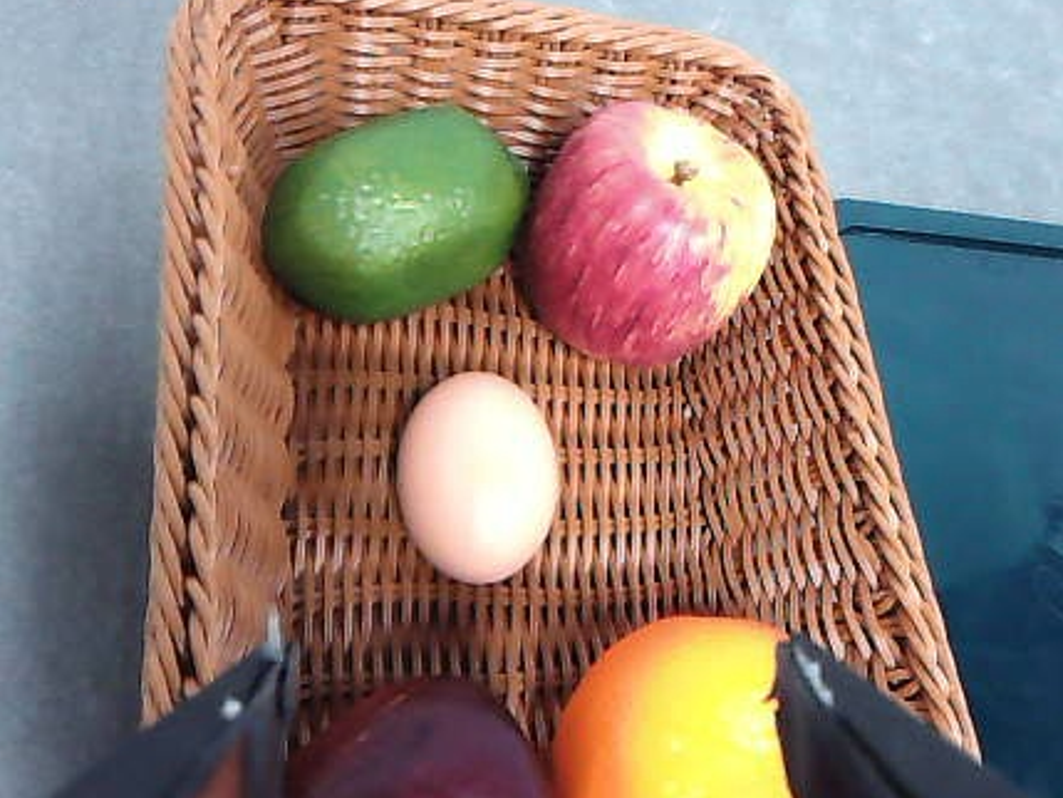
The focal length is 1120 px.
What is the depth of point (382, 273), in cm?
30.5
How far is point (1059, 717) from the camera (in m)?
0.372
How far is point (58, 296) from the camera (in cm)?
32.6
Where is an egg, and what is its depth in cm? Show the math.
Location: (476, 454)
Edge pixels: (478, 372), (478, 583)
Span in the image = 583 - 372 = 211 px
True span ≈ 5.8 cm
Distance = focal length * true span / span in the image = 1120 * 5.8 / 211 = 30.8 cm
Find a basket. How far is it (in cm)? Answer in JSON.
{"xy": [729, 477], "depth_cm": 34.9}
